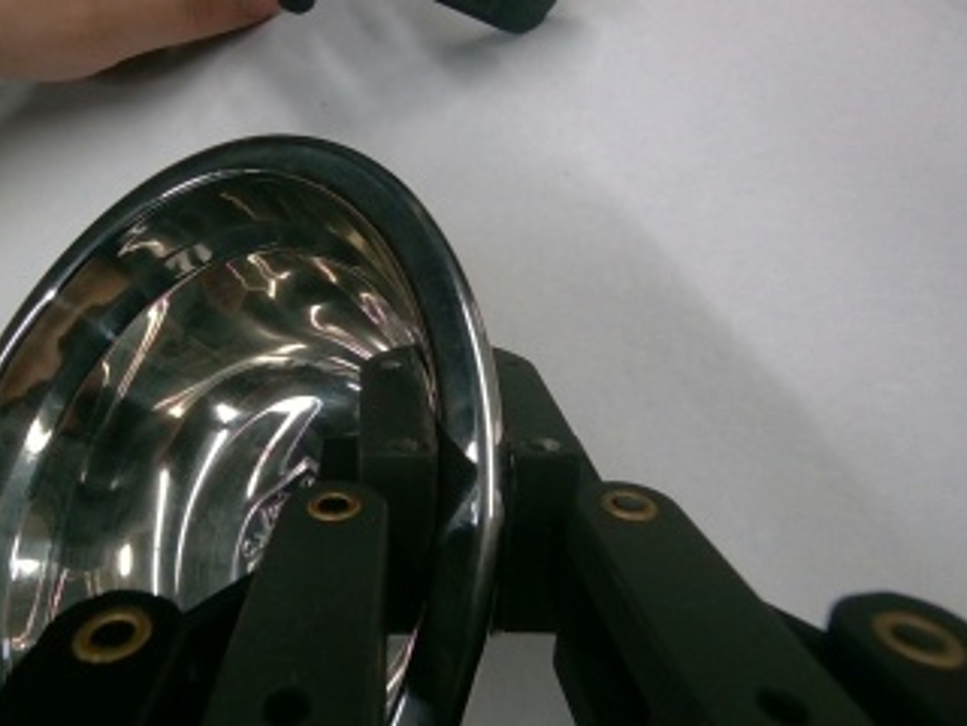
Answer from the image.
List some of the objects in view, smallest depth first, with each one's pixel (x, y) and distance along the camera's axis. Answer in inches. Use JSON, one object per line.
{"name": "black plastic part", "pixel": [699, 645], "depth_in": 2.4}
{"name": "black plastic part", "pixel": [306, 645], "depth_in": 2.4}
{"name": "black plastic part", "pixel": [545, 458], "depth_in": 3.4}
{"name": "black plastic part", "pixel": [397, 446], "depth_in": 3.5}

